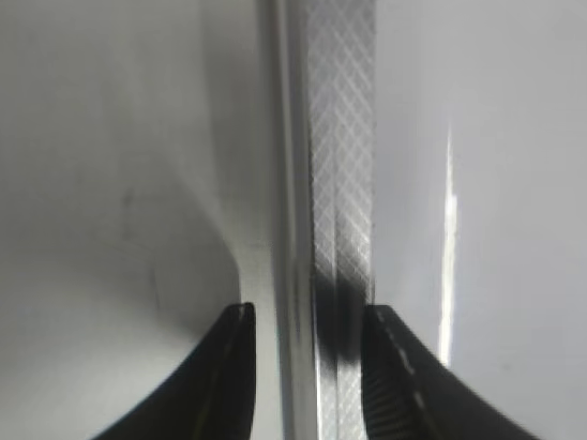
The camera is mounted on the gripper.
Input: Tell me how far it is between pixel x=81, y=55 and pixel x=585, y=315. In mm, please. Number only.
Output: 143
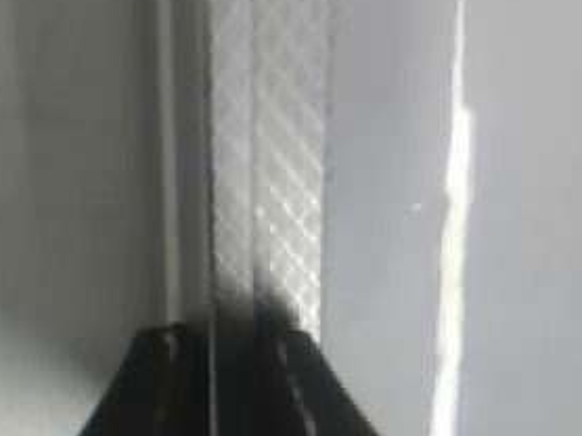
Input: Tell me how far it is between pixel x=296, y=434 and pixel x=455, y=225. In mm, please. Number only.
Output: 44
